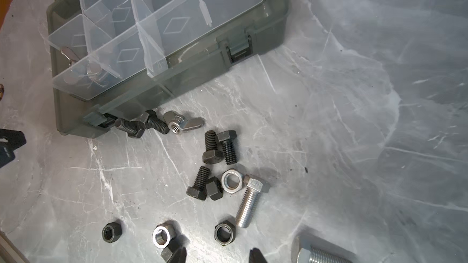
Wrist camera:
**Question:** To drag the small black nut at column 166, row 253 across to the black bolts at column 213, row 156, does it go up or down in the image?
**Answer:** up

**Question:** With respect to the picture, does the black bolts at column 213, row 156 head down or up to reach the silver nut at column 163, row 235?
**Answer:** down

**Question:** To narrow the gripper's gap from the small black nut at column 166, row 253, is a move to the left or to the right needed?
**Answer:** left

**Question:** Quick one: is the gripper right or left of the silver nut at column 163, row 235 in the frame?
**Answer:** right

